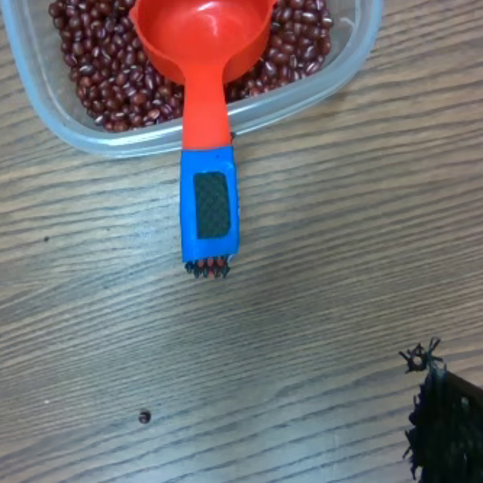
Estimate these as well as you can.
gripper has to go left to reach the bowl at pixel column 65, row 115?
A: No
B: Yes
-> B
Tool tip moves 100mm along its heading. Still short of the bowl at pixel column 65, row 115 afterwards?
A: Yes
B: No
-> A
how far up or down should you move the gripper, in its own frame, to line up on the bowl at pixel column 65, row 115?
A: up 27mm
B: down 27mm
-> A
